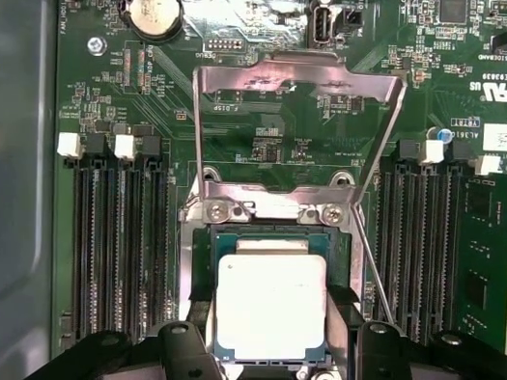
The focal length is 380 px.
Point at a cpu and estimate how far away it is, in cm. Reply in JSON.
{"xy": [271, 304], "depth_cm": 14.9}
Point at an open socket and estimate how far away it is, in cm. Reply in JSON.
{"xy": [274, 207], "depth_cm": 15.6}
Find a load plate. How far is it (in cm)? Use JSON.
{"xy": [294, 76], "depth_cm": 15.9}
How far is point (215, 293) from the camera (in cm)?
15.1
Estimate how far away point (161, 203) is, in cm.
15.8
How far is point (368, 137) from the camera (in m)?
0.162
